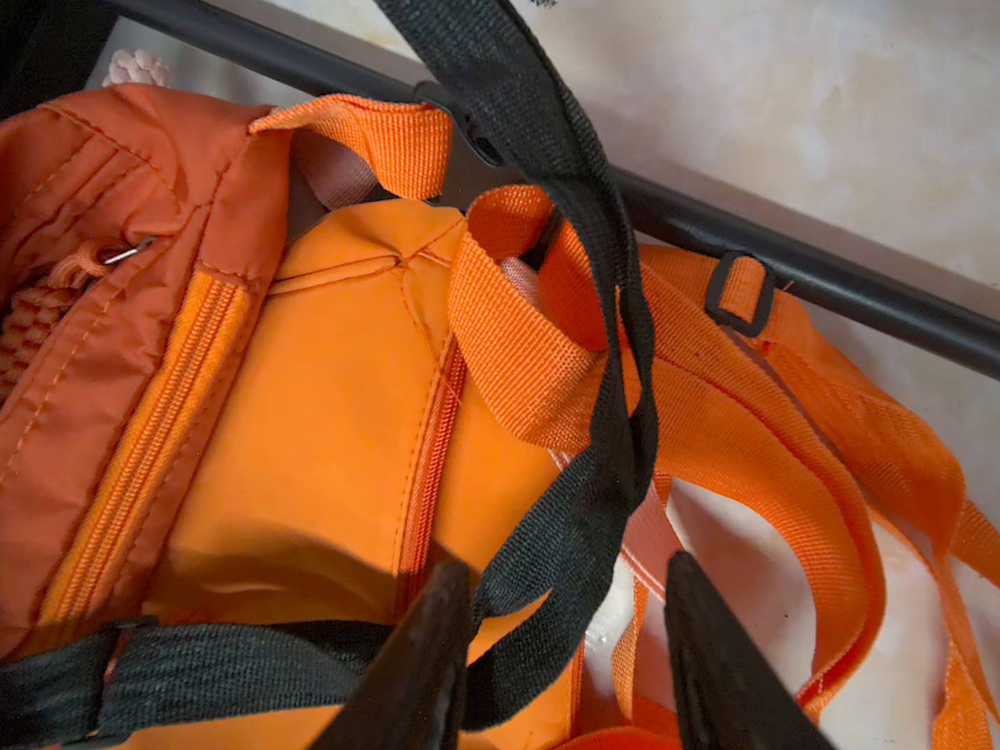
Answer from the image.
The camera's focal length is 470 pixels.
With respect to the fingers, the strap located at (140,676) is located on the left.
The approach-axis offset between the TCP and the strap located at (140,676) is 2.2 centimetres.
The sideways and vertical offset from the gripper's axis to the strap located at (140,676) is 13.7 centimetres left and 7.2 centimetres down.
